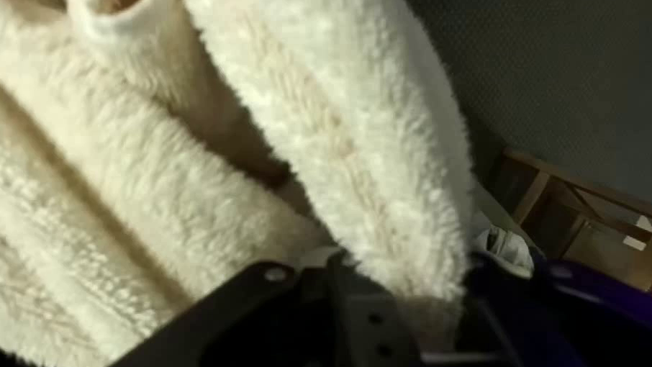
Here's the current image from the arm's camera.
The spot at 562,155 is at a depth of 86.2 inches.
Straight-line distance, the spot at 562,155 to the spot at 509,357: 90.0 inches.
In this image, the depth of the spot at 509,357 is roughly 3.8 inches.
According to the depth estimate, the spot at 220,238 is 5.3 inches from the camera.
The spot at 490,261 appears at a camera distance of 5.2 inches.
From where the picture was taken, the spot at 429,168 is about 4.6 inches away.
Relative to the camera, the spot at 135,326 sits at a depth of 5.3 inches.
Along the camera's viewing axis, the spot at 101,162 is 5.3 inches out.
